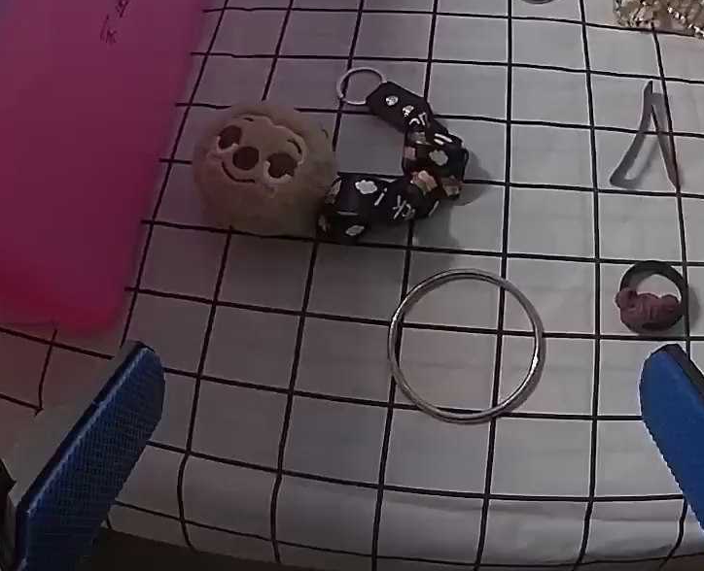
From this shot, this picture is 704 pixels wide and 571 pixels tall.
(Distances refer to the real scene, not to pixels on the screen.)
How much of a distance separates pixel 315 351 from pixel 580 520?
14.8 centimetres

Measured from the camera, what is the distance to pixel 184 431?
0.283 meters

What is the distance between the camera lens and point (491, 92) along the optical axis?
1.037 ft

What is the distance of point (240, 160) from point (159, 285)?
0.083m

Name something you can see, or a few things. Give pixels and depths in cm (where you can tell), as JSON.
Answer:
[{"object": "hair clip", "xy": [650, 110], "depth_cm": 29.8}, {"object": "plush keychain", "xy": [267, 167], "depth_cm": 27.6}, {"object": "small dark ring", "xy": [653, 298]}, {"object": "silver bangle", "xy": [467, 344]}]

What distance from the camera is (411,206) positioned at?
27.1 cm

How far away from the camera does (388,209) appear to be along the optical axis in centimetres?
26.2

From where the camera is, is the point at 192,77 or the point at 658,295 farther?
the point at 192,77

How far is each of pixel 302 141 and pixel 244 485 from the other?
0.167 meters

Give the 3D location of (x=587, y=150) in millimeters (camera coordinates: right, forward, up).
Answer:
(127, 297, 70)

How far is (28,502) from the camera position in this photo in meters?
0.071

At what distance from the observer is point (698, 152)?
286 mm

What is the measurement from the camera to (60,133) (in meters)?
0.219

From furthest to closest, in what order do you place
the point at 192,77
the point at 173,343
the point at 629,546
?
the point at 192,77, the point at 173,343, the point at 629,546

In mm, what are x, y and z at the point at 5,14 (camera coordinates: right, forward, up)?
(-112, 151, 79)

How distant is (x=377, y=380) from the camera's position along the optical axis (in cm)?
27.8

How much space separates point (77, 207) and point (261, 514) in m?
0.162

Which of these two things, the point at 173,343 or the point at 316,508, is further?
the point at 173,343
